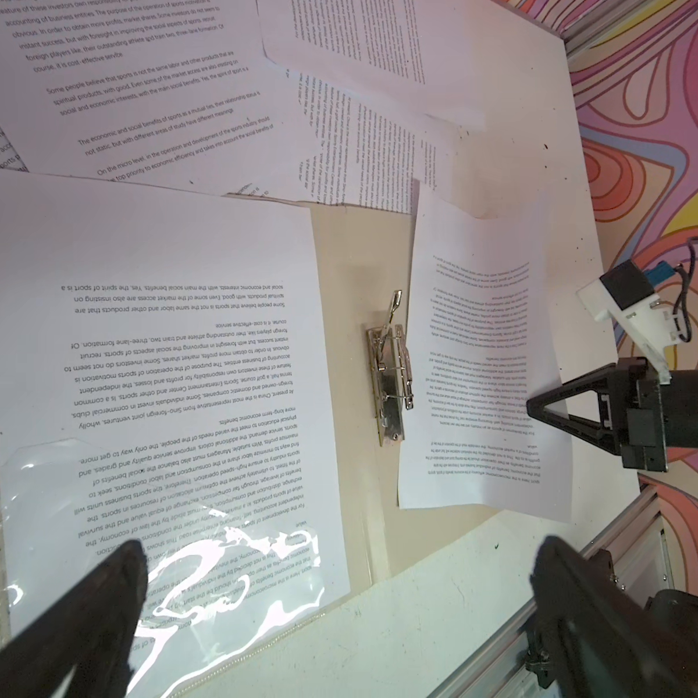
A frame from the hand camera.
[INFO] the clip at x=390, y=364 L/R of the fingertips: right
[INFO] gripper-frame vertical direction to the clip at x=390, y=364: down
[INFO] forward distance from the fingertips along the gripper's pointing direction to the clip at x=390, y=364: 0.252 metres
